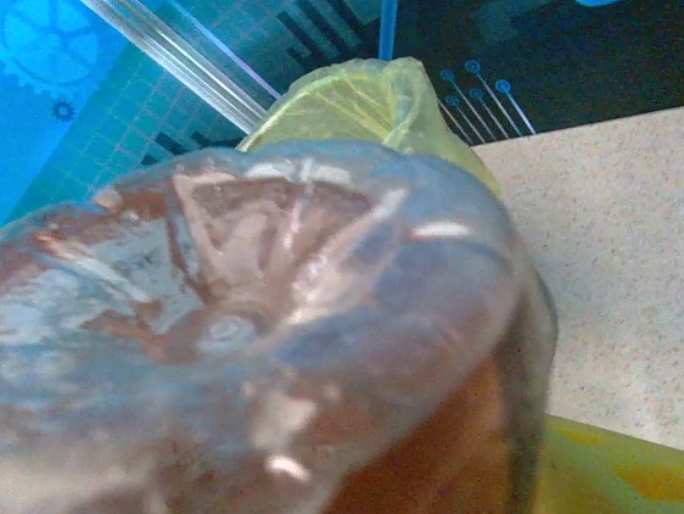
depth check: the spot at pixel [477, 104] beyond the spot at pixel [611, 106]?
yes
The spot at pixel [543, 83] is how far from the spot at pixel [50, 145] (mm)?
651 millimeters
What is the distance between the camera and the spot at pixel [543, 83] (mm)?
530 millimeters
